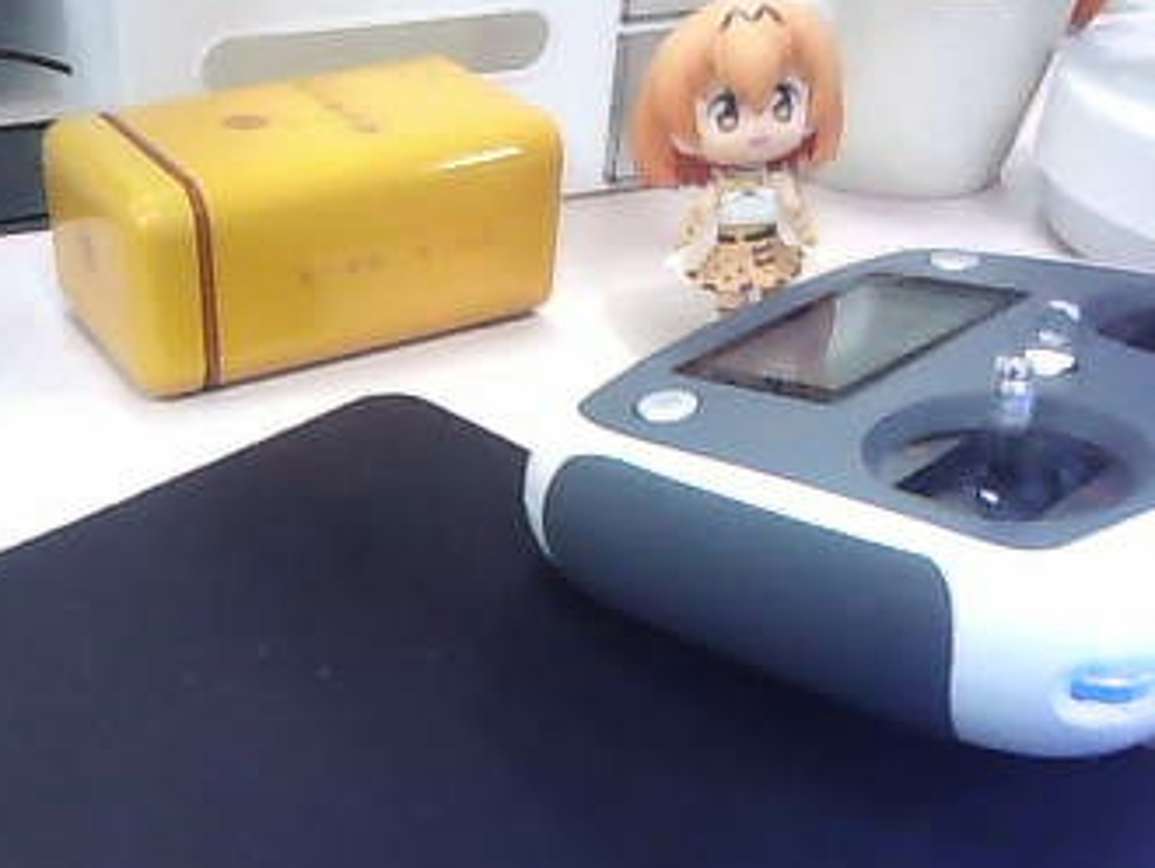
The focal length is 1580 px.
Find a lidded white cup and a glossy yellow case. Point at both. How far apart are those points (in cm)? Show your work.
Lidded white cup: at (939, 40), depth ≈ 53.4 cm
Glossy yellow case: at (299, 218), depth ≈ 44.0 cm
Difference in the image plane ≈ 22.8 cm
Depth difference = 53.4 − 44.0 = 9.4 cm
Total distance = √(difference in the image plane² + depth difference²) = √(22.8² + 9.4²) = 24.7 cm
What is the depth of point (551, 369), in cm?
47.1
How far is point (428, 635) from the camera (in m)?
0.36
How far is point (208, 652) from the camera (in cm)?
35.4
